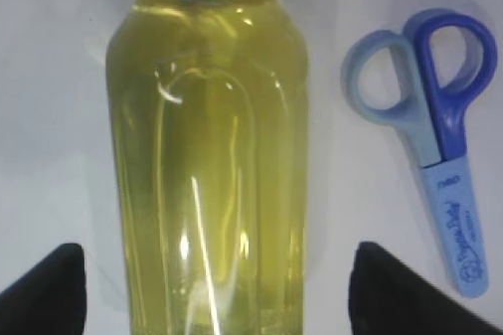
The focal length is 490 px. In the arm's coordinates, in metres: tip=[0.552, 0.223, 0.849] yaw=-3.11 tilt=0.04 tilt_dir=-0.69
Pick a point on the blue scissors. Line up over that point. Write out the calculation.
Blue scissors: at (428, 114)
Where the gripper would land: (221, 157)
Offset right in the picture ≈ 0.079 m
Offset up in the picture ≈ 0.021 m
Picture right, in the arm's axes = (cos(yaw), sin(yaw)) = (cos(-3.11), sin(-3.11)) = (-1.000, -0.032)
Picture up, in the arm's axes = (-sin(yaw), cos(yaw)) = (0.032, -1.000)
Move = offset right × picture right + offset up × picture up = 0.079 × (-1.000, -0.032) + 0.021 × (0.032, -1.000) = (-0.078, -0.024) m
Goal = tip + move = (0.552, 0.223) + (-0.078, -0.024) = (0.474, 0.199) m
Length of the move = √((-0.078)² + (-0.024)²) = 0.082 m
Lined up before moving (within 0.02 m)? 0.082 ≥ 0.02, so no
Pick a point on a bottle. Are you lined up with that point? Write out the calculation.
Bottle: at (207, 62)
Where the gripper would land: (221, 157)
Offset right in the picture ≈ -0.004 m
Offset up in the picture ≈ 0.048 m
Picture right, in the arm's axes = (cos(yaw), sin(yaw)) = (cos(-3.11), sin(-3.11)) = (-1.000, -0.032)
Picture up, in the arm's axes = (-sin(yaw), cos(yaw)) = (0.032, -1.000)
Move = offset right × picture right + offset up × picture up = -0.004 × (-1.000, -0.032) + 0.048 × (0.032, -1.000) = (0.006, -0.048) m
Goal = tip + move = (0.552, 0.223) + (0.006, -0.048) = (0.558, 0.175) m
Length of the move = √(0.006² + (-0.048)²) = 0.048 m
Lined up (within 0.02 m)? 0.048 ≥ 0.02, so no
